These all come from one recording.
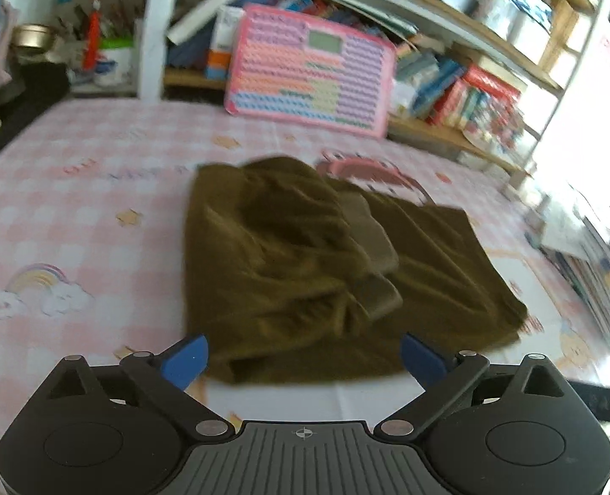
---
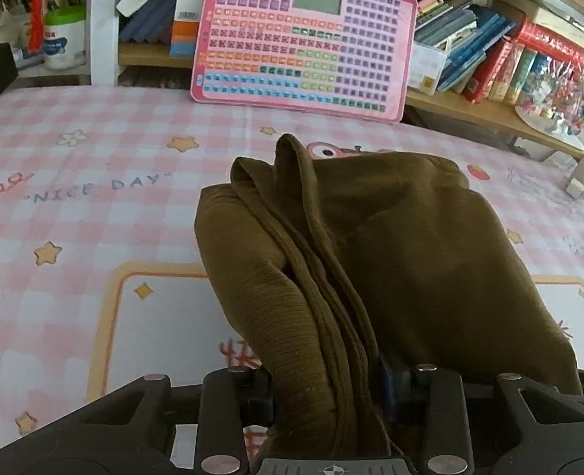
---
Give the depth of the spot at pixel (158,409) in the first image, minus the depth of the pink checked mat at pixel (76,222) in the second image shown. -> -245 millimeters
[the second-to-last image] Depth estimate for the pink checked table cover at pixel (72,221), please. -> around 246 millimeters
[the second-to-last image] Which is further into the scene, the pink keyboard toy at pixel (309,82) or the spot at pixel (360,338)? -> the pink keyboard toy at pixel (309,82)
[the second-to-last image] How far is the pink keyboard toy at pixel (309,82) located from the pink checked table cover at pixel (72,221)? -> around 456 millimeters
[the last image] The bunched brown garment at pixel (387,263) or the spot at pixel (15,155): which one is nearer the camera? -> the bunched brown garment at pixel (387,263)
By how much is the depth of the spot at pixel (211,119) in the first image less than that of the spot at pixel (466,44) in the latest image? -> 105 millimeters
